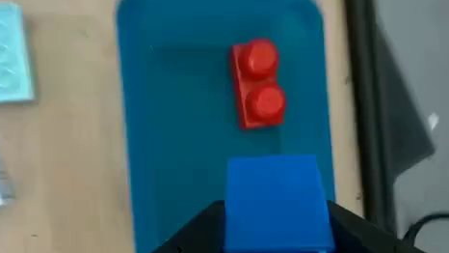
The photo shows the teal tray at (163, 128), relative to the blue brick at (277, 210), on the left.
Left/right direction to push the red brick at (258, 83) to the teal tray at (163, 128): left.
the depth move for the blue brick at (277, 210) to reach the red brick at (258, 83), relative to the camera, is farther
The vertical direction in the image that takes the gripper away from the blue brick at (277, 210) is down.
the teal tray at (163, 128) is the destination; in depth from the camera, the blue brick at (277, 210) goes farther
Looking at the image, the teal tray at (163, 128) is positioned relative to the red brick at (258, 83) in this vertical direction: down.
